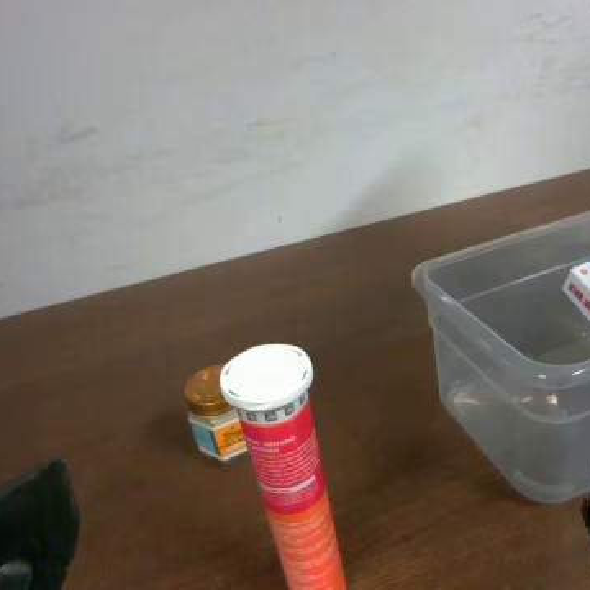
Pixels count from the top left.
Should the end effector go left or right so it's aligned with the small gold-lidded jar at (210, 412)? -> left
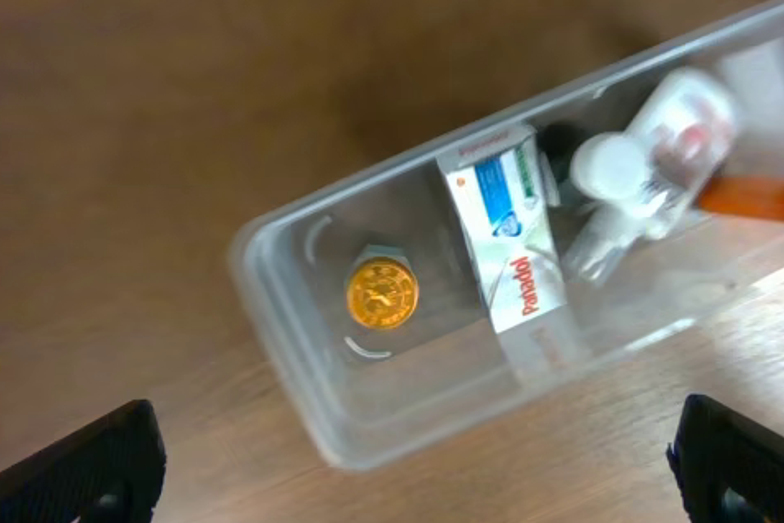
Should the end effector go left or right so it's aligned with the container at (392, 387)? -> left
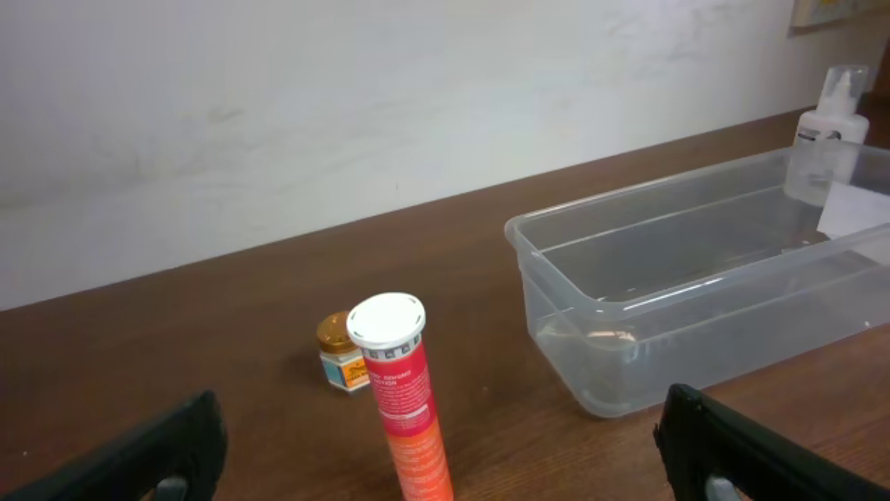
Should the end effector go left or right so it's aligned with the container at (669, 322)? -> right
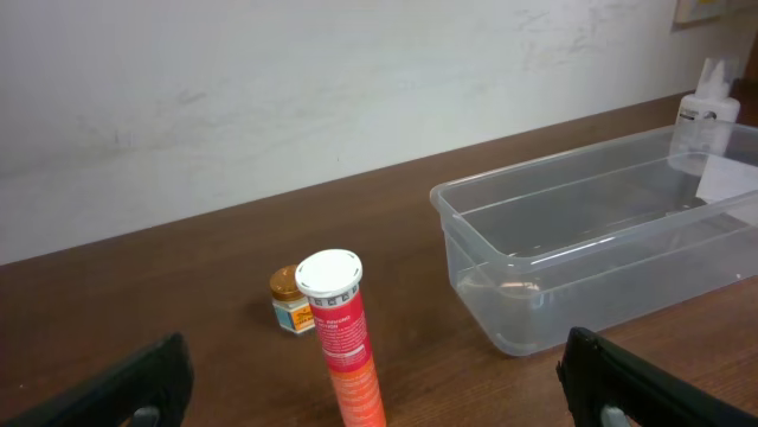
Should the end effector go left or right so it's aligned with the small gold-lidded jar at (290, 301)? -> left
